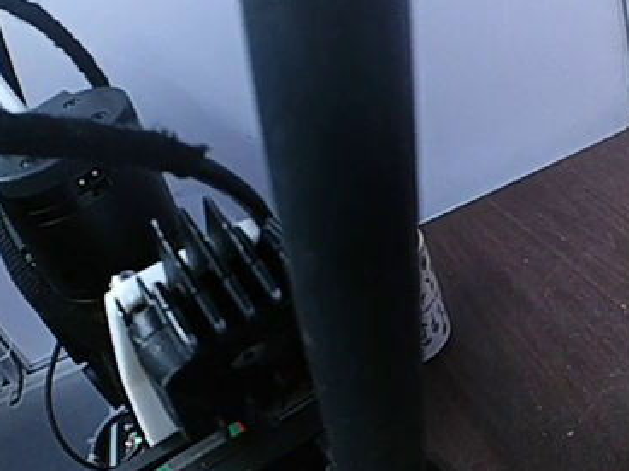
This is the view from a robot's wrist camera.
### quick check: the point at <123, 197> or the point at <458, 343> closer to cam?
Looks like the point at <123, 197>.

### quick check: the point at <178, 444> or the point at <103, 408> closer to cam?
Looks like the point at <178, 444>.

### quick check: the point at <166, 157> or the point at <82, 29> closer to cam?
Looks like the point at <166, 157>.

